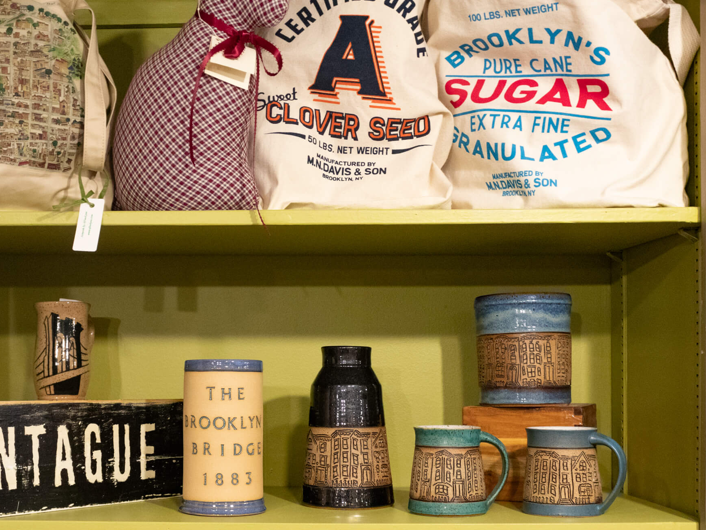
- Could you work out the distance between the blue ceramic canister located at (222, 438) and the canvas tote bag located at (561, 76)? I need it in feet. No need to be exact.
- 2 feet
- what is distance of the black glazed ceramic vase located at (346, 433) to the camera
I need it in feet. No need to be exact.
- 5 feet
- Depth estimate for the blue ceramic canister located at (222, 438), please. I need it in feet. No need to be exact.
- 5 feet
